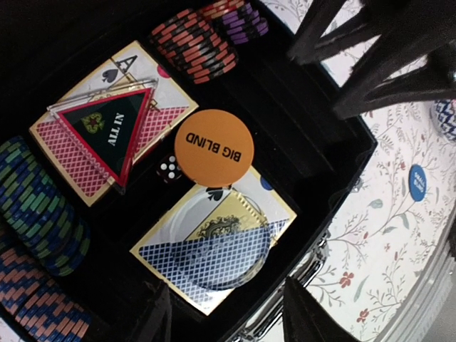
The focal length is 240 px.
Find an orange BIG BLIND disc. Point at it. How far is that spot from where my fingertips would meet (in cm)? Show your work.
Where the fingertips would meet: at (226, 290), depth ≈ 9.4 cm
Orange BIG BLIND disc: at (214, 142), depth ≈ 14.5 cm
Forward = object depth - fingertip depth = 14.5 - 9.4 = 5.1 cm
Right of the fingertips ≈ -0.7 cm
Down from the fingertips ≈ -6.7 cm
Straight-line distance = √(forward² + right² + down²) = √(5.1² + (-0.7)² + (-6.7)²) = 8.4 cm
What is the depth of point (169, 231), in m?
0.134
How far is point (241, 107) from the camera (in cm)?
17.6
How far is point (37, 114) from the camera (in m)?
0.116
